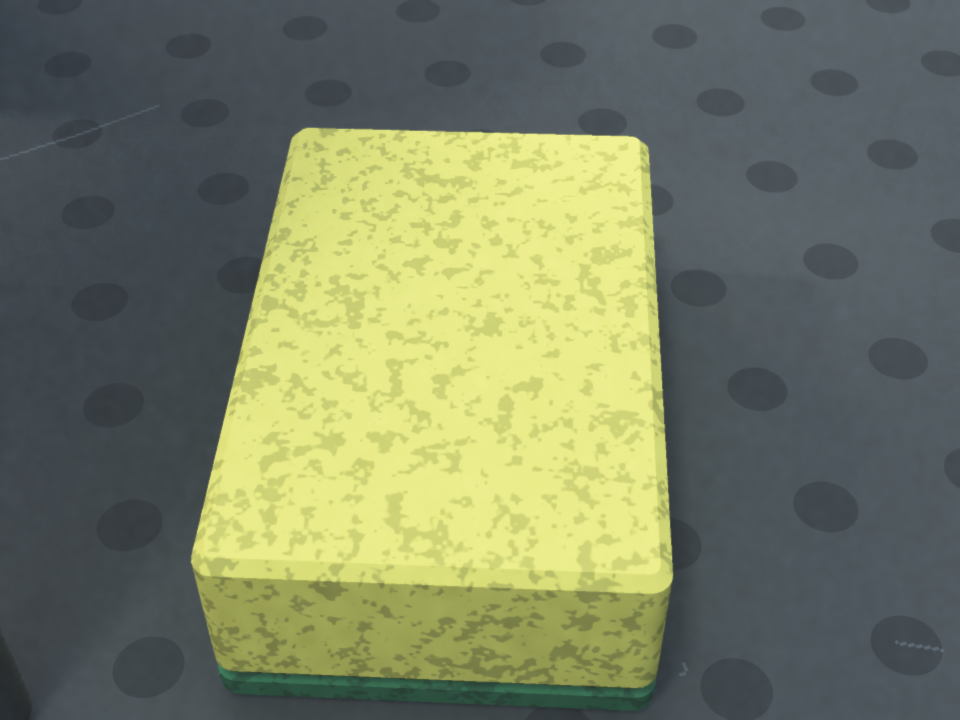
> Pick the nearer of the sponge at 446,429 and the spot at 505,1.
sponge at 446,429
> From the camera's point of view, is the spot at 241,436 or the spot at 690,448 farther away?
spot at 690,448
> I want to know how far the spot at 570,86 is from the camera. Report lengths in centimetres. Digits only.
35.2
